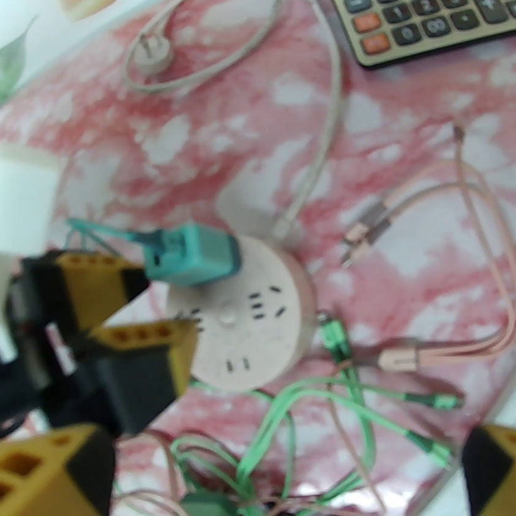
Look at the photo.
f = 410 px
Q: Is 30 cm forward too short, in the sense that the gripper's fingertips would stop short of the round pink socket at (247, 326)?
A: No
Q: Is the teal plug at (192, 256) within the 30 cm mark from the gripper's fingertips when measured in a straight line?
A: Yes
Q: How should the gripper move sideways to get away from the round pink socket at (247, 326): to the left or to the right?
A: right
